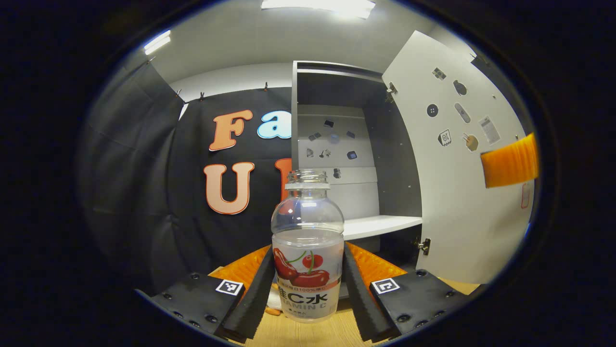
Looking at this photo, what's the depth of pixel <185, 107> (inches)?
Looks like 32.0in.
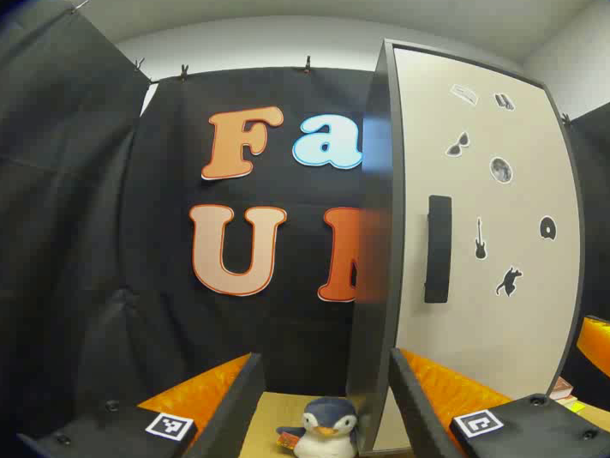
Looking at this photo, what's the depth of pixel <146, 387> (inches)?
Looks like 29.1in.
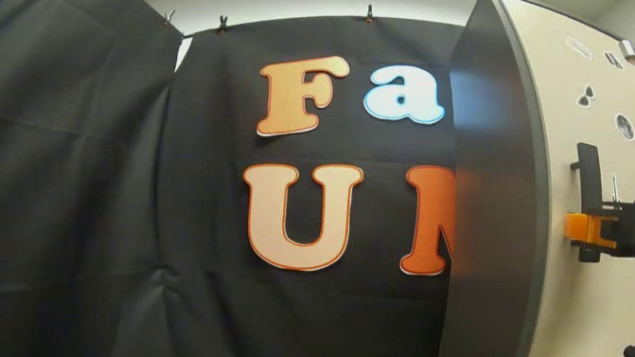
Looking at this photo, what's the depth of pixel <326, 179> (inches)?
Looks like 31.0in.
